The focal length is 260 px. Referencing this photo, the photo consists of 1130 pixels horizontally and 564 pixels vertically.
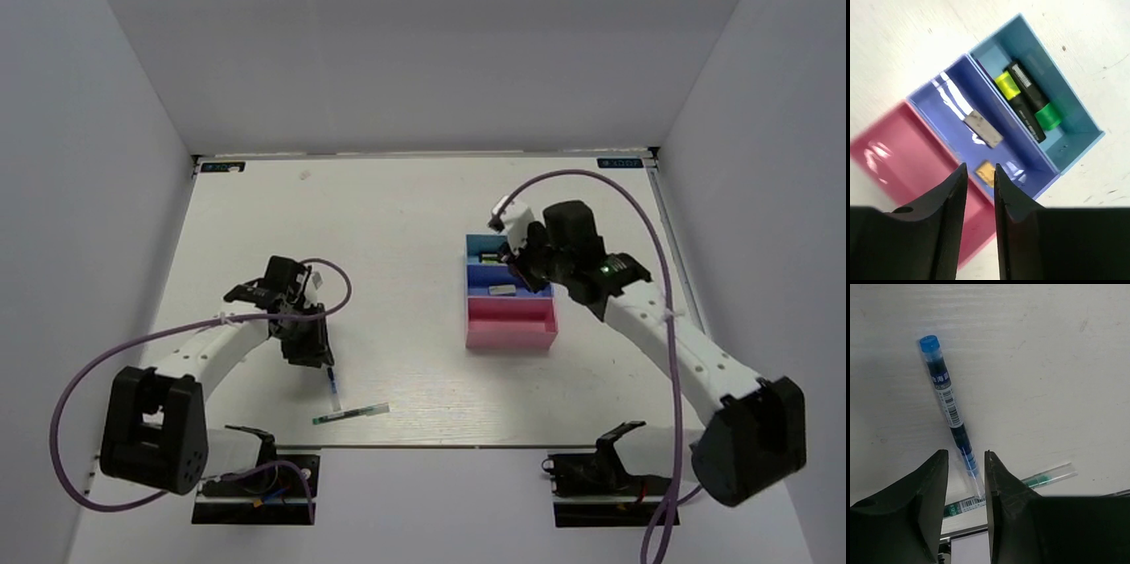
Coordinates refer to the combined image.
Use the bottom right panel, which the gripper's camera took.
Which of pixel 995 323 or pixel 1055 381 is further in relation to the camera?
pixel 1055 381

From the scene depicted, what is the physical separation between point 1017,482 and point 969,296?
9.2 cm

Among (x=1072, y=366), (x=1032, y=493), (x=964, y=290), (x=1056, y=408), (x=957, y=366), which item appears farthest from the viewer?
(x=1056, y=408)

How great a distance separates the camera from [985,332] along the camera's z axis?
0.463 ft

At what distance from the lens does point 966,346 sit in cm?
14.3

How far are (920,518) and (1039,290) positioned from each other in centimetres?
12.5

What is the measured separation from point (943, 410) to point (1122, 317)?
0.413 feet

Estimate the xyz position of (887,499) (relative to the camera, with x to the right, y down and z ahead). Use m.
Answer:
(-0.031, 0.023, 0.075)

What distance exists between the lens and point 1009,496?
0.268 ft

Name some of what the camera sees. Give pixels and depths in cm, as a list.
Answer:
- green pen (1042,479): 24.1 cm
- blue pen (947,398): 14.8 cm

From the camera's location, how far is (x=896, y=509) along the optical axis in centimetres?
6.3

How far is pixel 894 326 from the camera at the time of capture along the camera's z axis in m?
0.12

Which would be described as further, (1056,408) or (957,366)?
(1056,408)

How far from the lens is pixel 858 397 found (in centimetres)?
13.9

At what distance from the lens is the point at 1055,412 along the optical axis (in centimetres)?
19.9

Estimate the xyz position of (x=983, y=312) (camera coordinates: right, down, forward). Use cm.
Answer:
(-0.3, -5.8, 13.4)

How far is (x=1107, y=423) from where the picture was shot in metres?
0.23

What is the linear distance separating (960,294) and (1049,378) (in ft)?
0.27
